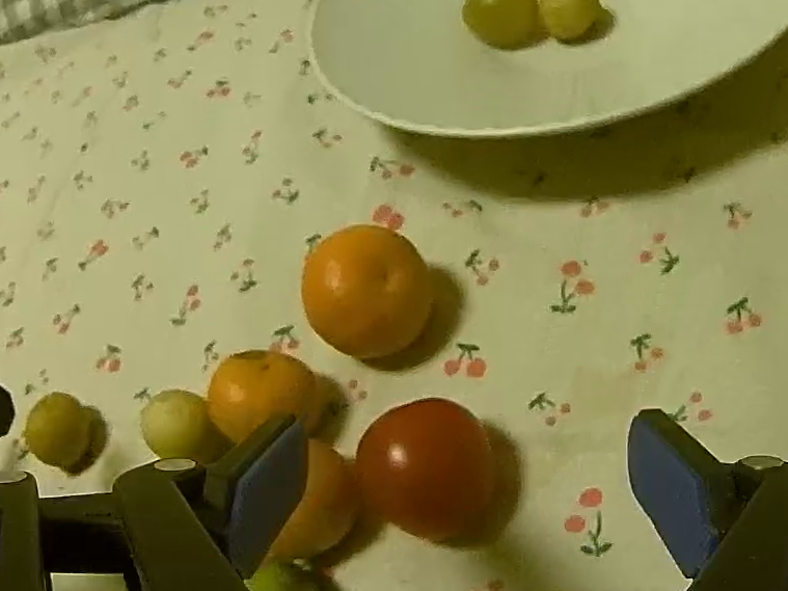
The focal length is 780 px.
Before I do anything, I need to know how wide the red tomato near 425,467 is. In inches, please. 1.5 inches.
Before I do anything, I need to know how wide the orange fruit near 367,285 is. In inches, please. 1.6 inches.
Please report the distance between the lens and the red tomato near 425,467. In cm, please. 19.4 centimetres.
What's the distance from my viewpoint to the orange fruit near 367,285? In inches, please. 9.2 inches.
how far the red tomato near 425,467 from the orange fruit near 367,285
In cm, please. 6.3 centimetres.
